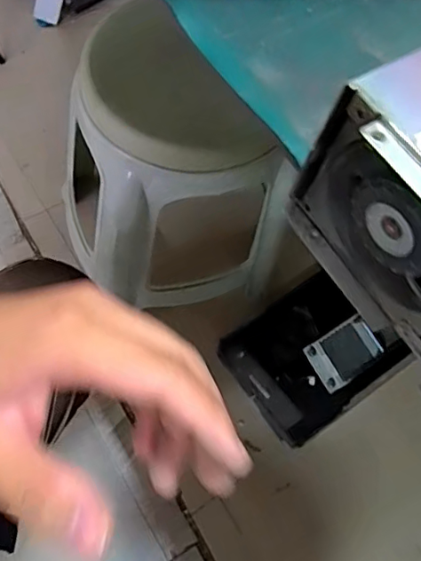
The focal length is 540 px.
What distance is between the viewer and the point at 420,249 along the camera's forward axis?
0.709ft

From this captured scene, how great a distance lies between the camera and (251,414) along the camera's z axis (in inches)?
38.11

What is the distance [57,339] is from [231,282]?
2.353 ft

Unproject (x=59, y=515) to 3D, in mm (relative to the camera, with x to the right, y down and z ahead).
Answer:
(-49, 75, 183)

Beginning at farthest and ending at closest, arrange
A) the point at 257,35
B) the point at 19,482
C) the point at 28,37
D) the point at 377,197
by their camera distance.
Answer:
the point at 28,37 > the point at 257,35 > the point at 377,197 > the point at 19,482

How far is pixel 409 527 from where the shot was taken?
0.950 meters

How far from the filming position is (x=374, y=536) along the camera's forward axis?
94.8 cm

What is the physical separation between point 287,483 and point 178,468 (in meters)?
0.742

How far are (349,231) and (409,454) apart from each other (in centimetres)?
82.0

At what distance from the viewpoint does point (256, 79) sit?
30.3cm

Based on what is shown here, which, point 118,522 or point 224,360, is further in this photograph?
point 224,360

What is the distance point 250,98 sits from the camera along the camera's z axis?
0.297 m

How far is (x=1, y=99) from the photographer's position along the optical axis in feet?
3.796

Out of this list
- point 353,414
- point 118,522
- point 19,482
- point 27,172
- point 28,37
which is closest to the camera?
point 19,482

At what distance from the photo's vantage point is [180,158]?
0.637 m

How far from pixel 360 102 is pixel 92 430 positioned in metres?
0.813

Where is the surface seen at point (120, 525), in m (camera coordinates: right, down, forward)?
(-0.141, 0.369, 0.873)

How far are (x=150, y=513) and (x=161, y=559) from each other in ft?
0.205

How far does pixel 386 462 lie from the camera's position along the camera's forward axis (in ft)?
3.185

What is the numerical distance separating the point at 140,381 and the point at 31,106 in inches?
44.16

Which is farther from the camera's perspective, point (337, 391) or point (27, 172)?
point (27, 172)

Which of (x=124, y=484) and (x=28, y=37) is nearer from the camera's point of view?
(x=124, y=484)

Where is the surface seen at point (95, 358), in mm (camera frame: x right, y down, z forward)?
(-41, 27, 195)
